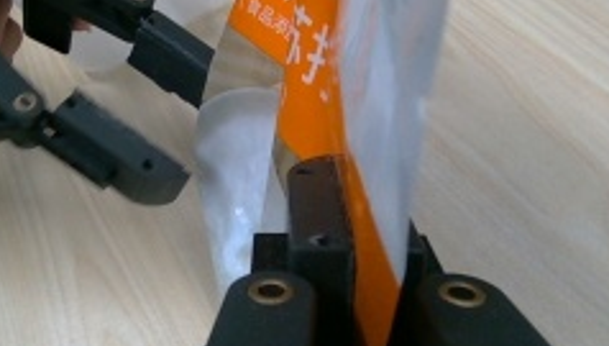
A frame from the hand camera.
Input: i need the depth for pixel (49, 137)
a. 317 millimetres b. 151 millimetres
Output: b.
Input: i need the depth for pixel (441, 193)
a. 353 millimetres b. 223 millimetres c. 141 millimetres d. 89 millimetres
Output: b.
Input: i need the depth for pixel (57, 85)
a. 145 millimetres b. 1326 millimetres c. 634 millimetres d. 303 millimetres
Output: d.
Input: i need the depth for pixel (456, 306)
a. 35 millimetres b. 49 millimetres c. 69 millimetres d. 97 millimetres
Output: c.
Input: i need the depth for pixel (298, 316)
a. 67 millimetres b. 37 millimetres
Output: a.
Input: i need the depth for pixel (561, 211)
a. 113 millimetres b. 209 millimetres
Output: b.
